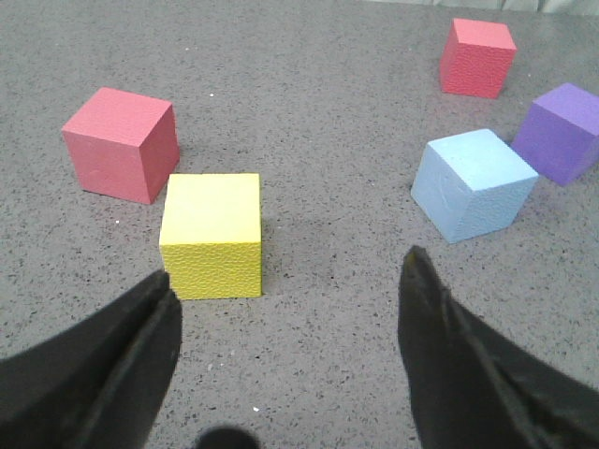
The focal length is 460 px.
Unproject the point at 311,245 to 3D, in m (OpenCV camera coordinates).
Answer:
(0.008, 0.032, 0.353)

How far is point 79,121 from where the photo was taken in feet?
1.123

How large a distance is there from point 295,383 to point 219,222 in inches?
4.24

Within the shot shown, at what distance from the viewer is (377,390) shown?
27.7cm

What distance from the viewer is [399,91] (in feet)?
1.709

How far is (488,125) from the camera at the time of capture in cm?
48.2

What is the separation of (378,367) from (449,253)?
0.379 feet

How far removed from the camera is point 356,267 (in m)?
0.341

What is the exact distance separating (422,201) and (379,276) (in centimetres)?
8.5

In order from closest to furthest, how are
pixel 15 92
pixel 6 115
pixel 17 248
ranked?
pixel 17 248 → pixel 6 115 → pixel 15 92

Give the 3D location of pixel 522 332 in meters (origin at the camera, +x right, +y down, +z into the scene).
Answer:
(0.150, 0.087, 0.311)

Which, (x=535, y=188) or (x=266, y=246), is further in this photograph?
(x=535, y=188)

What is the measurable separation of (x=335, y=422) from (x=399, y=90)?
0.374 m

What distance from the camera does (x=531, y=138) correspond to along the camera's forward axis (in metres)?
0.425

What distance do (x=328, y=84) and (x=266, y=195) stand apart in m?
0.196

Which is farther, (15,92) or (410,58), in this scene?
(410,58)

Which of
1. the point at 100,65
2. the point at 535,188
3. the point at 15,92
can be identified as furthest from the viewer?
the point at 100,65

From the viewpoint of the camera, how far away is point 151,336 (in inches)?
3.64

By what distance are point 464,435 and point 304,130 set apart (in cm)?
39.4

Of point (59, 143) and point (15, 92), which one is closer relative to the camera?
point (59, 143)

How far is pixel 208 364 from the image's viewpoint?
282 mm

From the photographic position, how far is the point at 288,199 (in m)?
0.387

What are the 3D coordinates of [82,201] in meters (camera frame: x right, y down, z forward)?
(-0.174, -0.002, 0.370)
